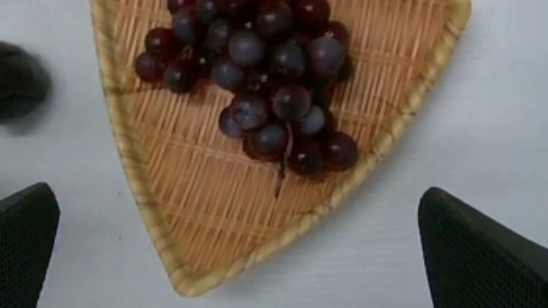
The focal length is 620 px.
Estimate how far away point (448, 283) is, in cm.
12.7
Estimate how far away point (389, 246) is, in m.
0.37
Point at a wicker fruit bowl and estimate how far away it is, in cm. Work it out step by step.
Pixel: (215, 214)
Endpoints: (111, 120), (451, 50)
Size in pixels = √((451 − 111)² + (120 − 50)²) = 347 px
True size ≈ 20.0 cm
Depth = focal length × true size ÷ size in pixels = 620 × 20.0 ÷ 347 = 35.7 cm
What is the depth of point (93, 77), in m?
0.41
